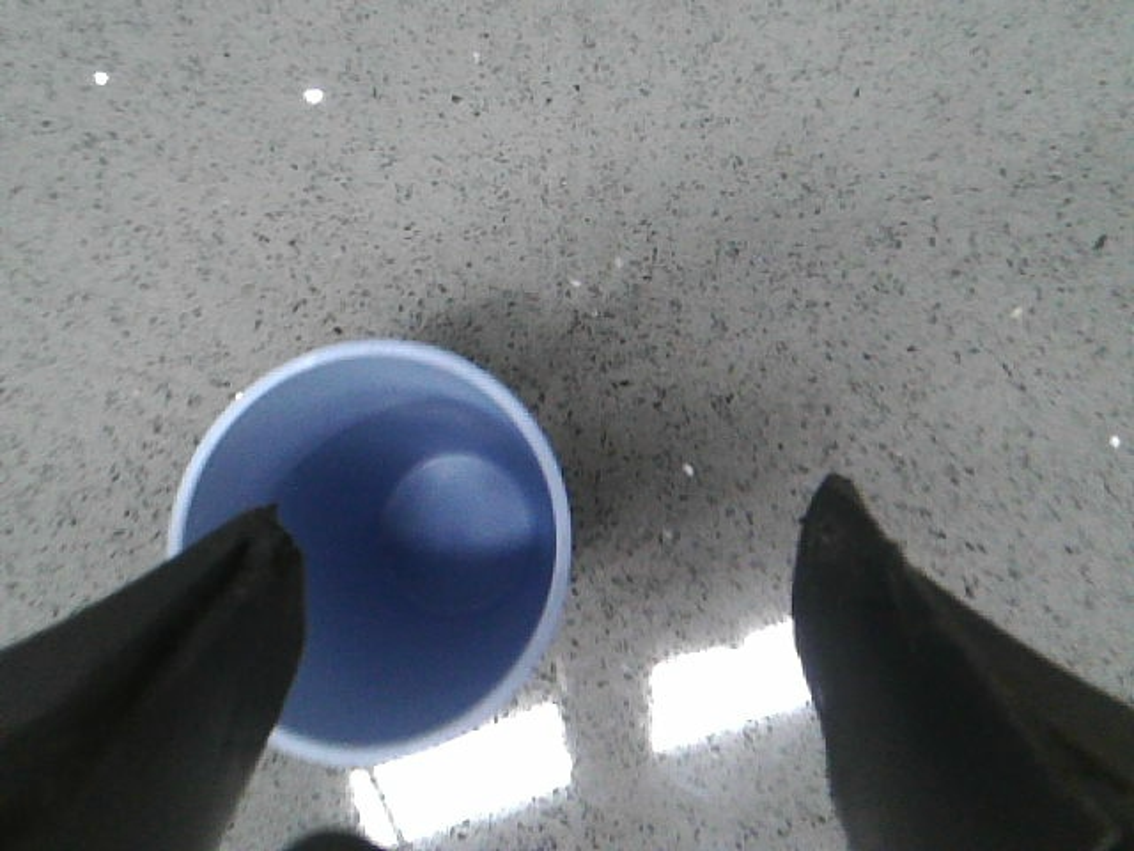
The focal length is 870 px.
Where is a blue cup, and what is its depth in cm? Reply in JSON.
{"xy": [411, 477], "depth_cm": 27.6}
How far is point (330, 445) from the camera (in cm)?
22.3
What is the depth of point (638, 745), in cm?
26.1
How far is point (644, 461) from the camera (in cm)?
27.4
